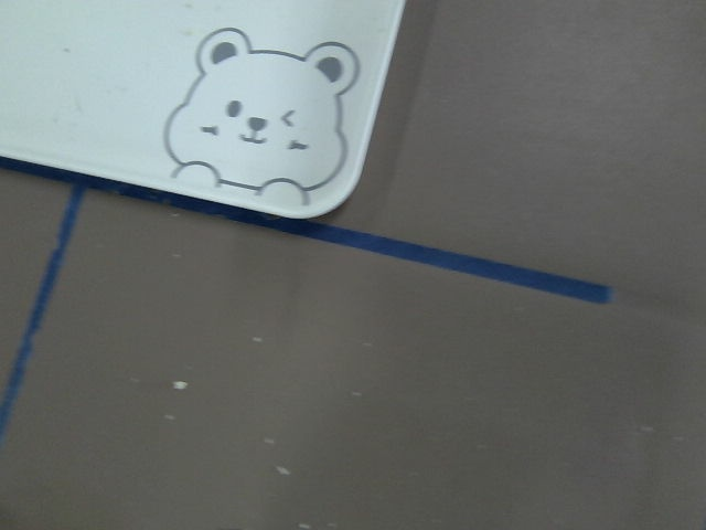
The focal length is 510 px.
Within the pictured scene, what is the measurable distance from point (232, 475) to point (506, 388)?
160 millimetres

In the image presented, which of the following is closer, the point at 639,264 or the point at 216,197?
the point at 639,264

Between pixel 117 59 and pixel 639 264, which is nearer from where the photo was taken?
pixel 639 264

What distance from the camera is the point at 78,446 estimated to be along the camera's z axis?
302 millimetres

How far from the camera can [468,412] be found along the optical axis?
0.898ft

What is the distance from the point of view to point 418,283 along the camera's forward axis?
0.29 metres

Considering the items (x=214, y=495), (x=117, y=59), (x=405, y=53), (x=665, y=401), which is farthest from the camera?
(x=117, y=59)

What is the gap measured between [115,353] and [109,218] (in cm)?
8.5

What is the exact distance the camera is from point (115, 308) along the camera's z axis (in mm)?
312

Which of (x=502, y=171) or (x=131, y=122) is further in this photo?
(x=131, y=122)

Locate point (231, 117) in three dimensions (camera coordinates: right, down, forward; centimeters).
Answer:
(-7.6, -9.0, 31.4)

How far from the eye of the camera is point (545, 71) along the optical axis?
0.29m

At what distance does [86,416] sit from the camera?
0.30m

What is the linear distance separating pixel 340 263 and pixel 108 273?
146mm

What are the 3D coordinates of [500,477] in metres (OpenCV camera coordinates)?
(0.076, 0.112, 0.267)

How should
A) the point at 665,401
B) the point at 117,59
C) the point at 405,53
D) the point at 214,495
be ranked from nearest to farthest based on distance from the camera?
the point at 665,401, the point at 214,495, the point at 405,53, the point at 117,59

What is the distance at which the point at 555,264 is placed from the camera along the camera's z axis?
0.28 m

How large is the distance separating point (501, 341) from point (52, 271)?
0.908 ft

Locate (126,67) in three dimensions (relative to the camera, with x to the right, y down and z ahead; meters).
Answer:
(-0.149, -0.127, 0.332)

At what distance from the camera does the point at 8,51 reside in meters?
0.35

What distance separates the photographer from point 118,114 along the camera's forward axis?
32.7cm

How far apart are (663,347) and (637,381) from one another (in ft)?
0.07

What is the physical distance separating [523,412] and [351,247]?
0.13 meters
